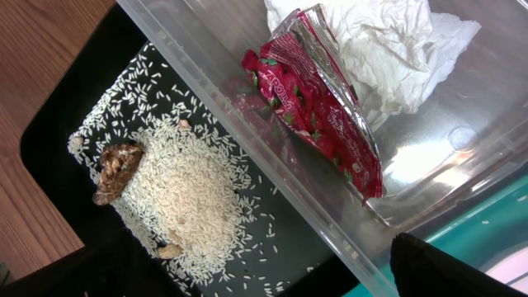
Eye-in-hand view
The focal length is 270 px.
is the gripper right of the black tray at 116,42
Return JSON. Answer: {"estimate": true}
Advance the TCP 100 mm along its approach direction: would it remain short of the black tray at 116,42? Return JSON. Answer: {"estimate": true}
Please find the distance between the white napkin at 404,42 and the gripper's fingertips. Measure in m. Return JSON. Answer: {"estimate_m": 0.148}
